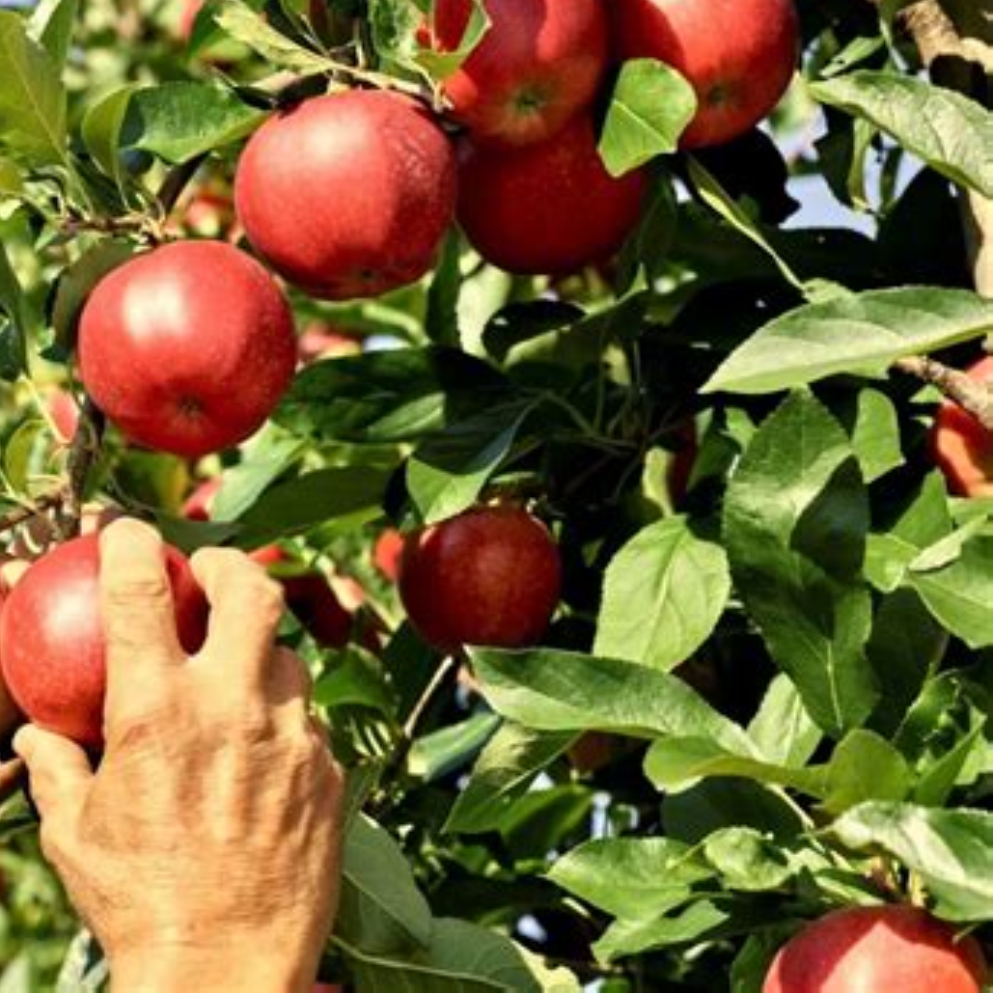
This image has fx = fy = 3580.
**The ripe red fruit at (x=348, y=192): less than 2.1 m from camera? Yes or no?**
Yes

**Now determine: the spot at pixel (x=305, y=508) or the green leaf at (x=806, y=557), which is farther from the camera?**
The spot at pixel (x=305, y=508)

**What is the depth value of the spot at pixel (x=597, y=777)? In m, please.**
1.49 m

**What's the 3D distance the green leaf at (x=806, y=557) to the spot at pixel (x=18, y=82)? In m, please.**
0.32 m

